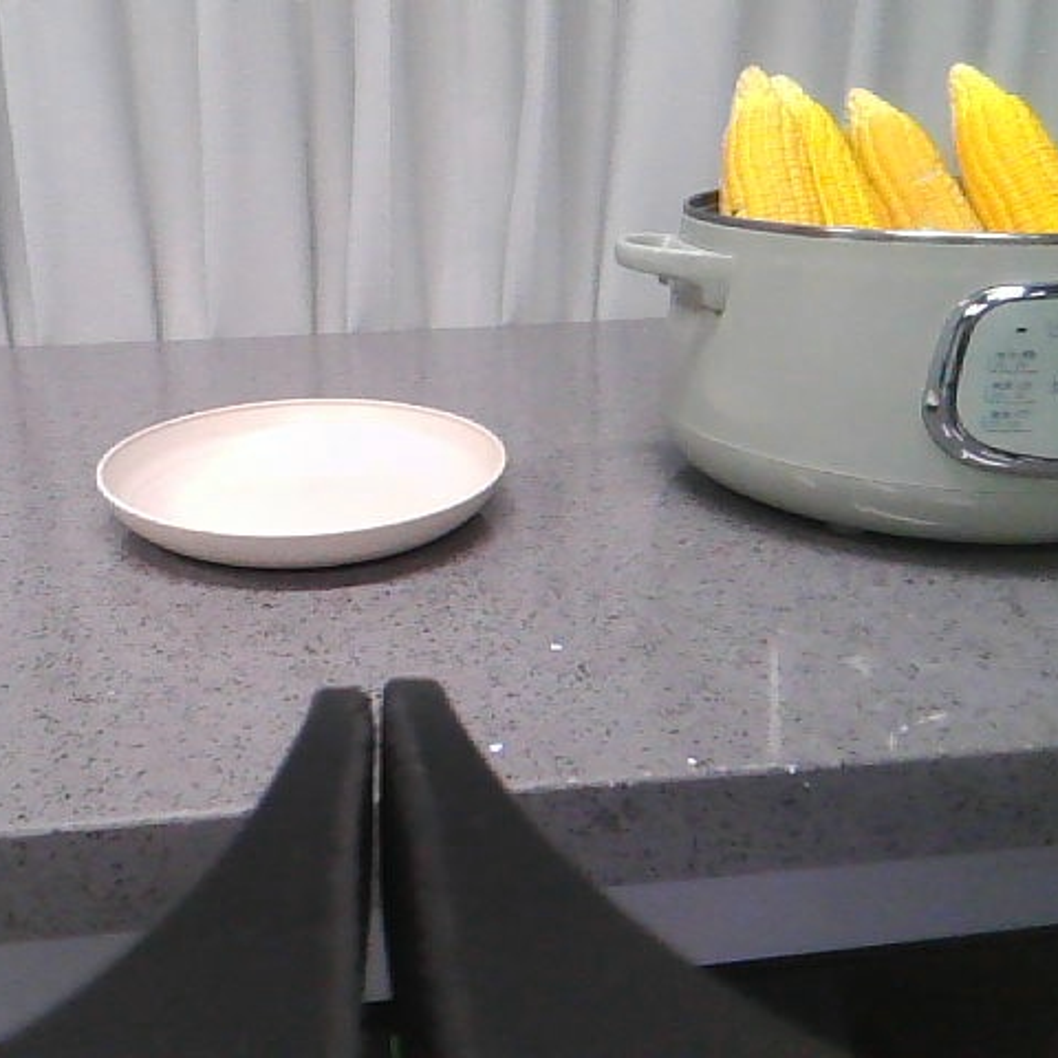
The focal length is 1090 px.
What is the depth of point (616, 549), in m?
0.49
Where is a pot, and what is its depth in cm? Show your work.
Position in the image: (898, 384)
Endpoints: (843, 526), (876, 230)
Apparent size = √((876 − 843)² + (526 − 230)²) = 298 px
Actual size ≈ 12.5 cm
Distance from the camera = focal length × actual size / apparent size = 1090 × 12.5 / 298 = 45.7 cm
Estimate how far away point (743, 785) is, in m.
0.34
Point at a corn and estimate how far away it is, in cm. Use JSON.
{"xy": [1021, 186], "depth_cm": 54.9}
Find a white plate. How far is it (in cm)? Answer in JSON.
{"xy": [276, 483], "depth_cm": 56.5}
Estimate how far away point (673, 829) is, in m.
0.34
